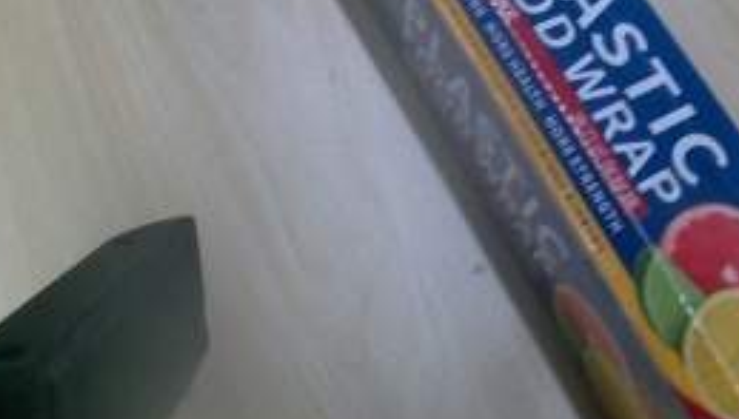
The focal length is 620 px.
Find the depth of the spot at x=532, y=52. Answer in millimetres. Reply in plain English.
The spot at x=532, y=52 is at a depth of 147 mm.

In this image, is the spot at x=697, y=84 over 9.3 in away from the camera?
no

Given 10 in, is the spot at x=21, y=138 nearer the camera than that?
yes

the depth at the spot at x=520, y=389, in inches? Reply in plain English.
The spot at x=520, y=389 is at a depth of 7.0 in.

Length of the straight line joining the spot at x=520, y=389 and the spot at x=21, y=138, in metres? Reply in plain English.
In the real scene, the spot at x=520, y=389 and the spot at x=21, y=138 are separated by 0.171 m, point to point.

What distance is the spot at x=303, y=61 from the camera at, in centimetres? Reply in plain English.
The camera is separated from the spot at x=303, y=61 by 20.7 cm.

